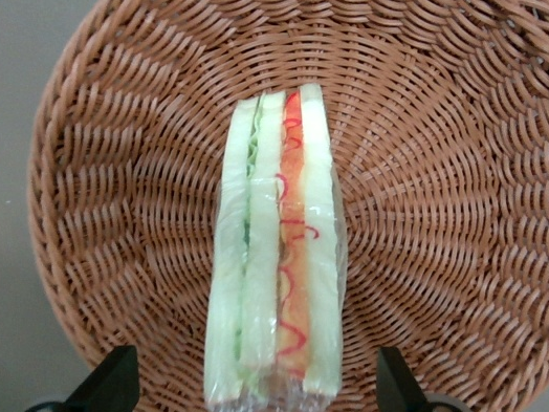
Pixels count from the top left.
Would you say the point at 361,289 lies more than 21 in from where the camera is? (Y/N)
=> N
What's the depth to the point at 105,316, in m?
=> 0.236 m
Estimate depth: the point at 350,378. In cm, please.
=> 25.7 cm
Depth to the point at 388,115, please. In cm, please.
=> 22.7 cm
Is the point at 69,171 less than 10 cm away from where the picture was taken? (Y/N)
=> N
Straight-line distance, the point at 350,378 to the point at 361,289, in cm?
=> 6.2 cm
